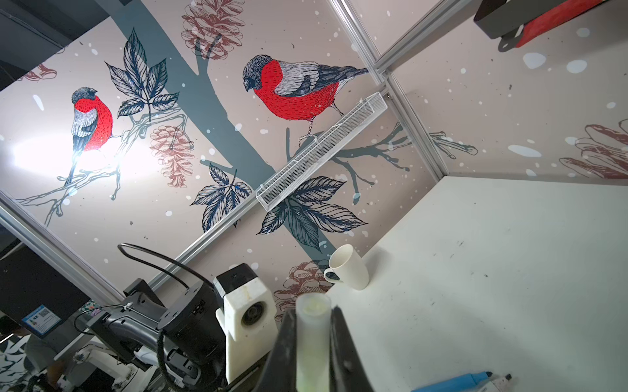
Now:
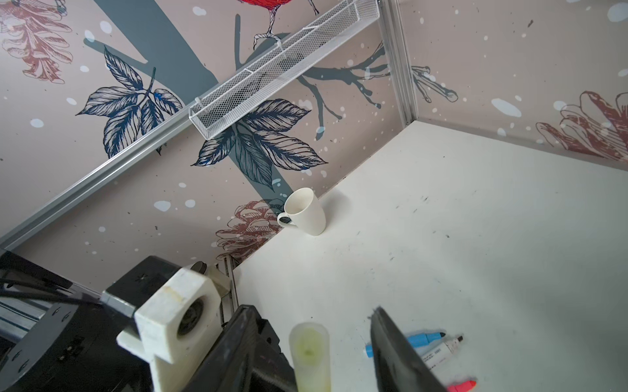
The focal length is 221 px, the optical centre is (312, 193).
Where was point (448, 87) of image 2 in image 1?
[466, 144]
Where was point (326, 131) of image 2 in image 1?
[362, 196]
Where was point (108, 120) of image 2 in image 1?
[206, 206]
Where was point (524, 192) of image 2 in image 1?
[559, 224]
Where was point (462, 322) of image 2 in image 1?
[510, 361]
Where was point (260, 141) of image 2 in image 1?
[307, 210]
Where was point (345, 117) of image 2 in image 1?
[377, 182]
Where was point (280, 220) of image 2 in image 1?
[326, 276]
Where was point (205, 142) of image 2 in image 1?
[266, 215]
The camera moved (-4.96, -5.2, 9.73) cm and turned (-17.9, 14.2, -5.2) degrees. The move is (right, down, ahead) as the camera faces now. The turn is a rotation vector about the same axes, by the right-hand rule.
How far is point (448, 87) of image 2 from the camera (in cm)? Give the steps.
Match in image 1: (466, 144)
Lens distortion: small, but non-square pixels can throw off triangulation
Depth ≈ 58.3 cm
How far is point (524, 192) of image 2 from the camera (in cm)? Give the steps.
Match in image 1: (559, 224)
Lens distortion: small
Without the rotation = (559, 224) rotated by (17.9, -14.2, 5.2) degrees = (460, 171)
Parallax in x = 460 - 524 = -64 px
Pixels from centre = 460 - 312 = 148 px
Depth = (focal length × move right - pixels from centre × move ahead) / parallax = (221 × (-4.96) - 148 × 9.73) / (-64) = (-1096.16 - 1440.04) / (-64) = -2536.2 / (-64) = 39.6 cm
